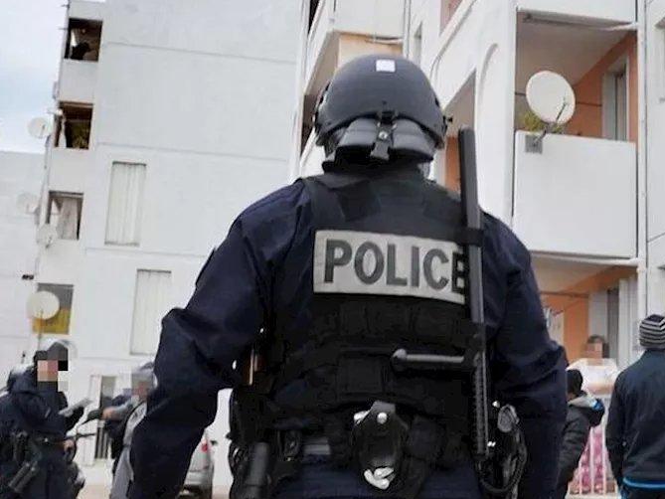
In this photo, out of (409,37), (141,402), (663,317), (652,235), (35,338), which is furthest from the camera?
(35,338)

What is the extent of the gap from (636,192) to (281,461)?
10626 mm

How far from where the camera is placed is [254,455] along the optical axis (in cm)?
277

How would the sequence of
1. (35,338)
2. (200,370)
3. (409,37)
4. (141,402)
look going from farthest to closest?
(35,338) > (409,37) > (141,402) > (200,370)

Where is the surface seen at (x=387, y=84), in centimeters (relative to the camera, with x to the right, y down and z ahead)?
(17, -50, 310)

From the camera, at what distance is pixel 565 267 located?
42.8ft

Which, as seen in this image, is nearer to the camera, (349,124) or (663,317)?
(349,124)

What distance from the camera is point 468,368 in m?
2.78

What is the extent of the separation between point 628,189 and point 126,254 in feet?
66.0

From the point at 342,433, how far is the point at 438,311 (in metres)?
0.45

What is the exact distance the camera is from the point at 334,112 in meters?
3.13

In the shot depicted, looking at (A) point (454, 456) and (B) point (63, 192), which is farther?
(B) point (63, 192)

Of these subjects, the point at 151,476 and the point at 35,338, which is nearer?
the point at 151,476

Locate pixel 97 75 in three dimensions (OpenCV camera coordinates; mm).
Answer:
(-7267, -5403, 31832)

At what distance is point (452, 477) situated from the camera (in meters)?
2.76

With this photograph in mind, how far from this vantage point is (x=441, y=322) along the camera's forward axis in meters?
2.84

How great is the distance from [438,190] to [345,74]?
1.61 ft

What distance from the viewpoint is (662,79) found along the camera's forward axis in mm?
12390

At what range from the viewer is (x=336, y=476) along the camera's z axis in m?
2.64

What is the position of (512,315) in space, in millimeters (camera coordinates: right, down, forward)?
(536, 197, 3043)

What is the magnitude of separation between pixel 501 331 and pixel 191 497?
18.4m

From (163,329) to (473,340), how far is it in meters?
0.85

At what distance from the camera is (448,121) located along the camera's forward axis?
3531mm
